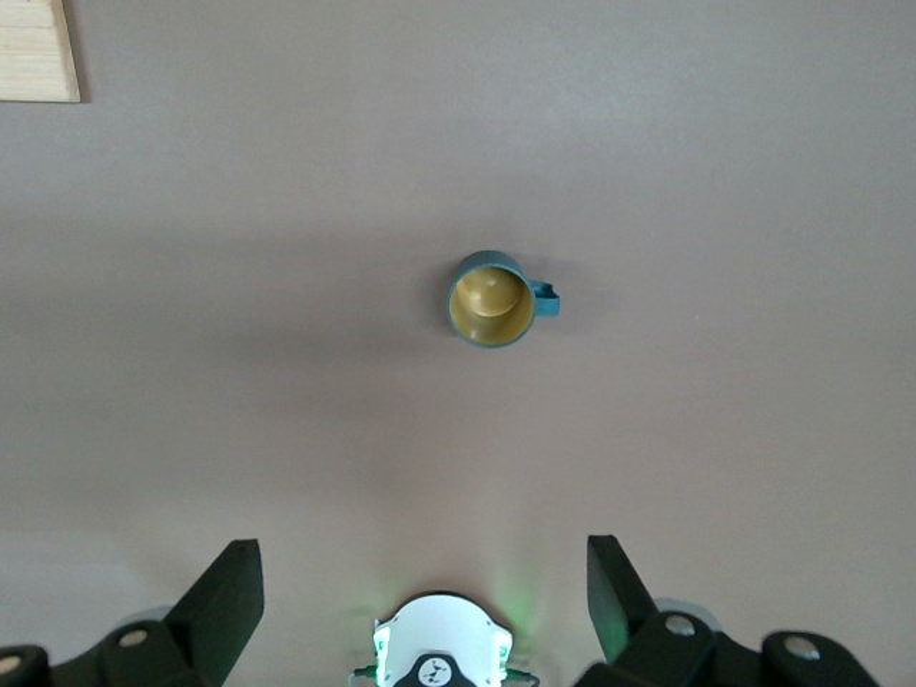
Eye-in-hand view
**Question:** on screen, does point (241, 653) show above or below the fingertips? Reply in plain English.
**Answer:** Point (241, 653) appears below the fingertips in the picture.

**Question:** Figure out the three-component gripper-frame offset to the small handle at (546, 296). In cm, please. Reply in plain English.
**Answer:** The fingertips will meet the small handle at (546, 296) after a gripper-frame move of 10.2 cm right, 6.2 cm up and 42.2 cm forward.

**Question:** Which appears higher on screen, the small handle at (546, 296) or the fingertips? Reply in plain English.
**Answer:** In the frame, the small handle at (546, 296) appears higher than the fingertips.

